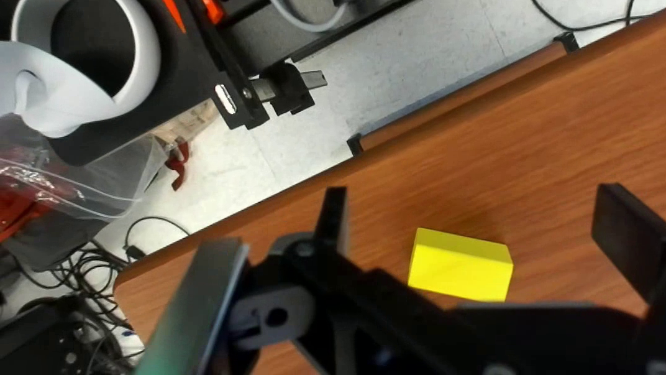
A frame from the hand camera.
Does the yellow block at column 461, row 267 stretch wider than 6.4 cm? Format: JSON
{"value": false}
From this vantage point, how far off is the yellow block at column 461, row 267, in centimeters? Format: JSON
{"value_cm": 29.7}
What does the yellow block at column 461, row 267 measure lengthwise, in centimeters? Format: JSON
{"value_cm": 6.5}
